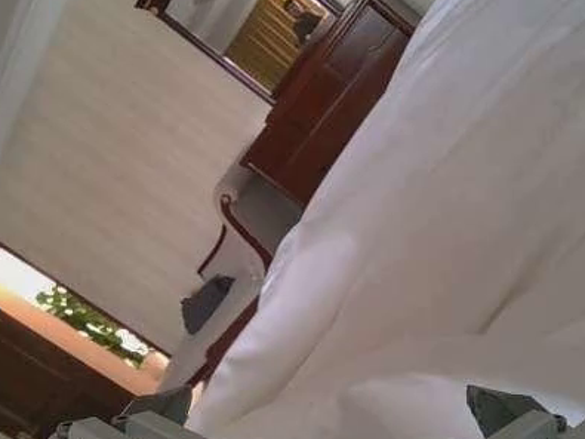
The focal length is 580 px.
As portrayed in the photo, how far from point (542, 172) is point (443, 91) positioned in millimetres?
164

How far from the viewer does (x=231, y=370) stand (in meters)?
0.513

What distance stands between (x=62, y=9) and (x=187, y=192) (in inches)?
52.01

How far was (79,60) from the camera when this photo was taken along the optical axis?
3719mm

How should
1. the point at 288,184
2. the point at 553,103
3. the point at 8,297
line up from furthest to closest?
the point at 8,297 → the point at 288,184 → the point at 553,103

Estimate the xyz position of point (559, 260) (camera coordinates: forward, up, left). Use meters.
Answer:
(0.367, -0.026, -0.171)

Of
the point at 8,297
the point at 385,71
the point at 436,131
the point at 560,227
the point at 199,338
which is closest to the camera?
the point at 560,227

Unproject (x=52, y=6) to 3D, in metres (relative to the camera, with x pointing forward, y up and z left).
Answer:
(3.579, 1.262, 1.426)

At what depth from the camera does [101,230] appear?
4306mm

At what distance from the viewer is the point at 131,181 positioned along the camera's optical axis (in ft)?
13.327

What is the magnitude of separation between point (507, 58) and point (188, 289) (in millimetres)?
4050

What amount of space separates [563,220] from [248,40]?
3237 mm

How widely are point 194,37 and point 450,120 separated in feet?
10.402

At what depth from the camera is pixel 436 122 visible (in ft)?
1.747

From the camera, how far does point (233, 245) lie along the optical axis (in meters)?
4.011

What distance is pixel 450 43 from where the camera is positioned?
584mm

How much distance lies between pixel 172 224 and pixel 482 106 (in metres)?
3.787

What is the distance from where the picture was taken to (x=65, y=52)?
12.169ft

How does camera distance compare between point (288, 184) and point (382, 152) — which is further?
point (288, 184)

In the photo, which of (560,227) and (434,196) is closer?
(560,227)

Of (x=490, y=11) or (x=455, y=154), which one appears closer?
(x=455, y=154)

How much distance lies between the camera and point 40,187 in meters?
4.227

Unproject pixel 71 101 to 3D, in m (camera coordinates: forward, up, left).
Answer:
(3.863, 0.760, 1.430)
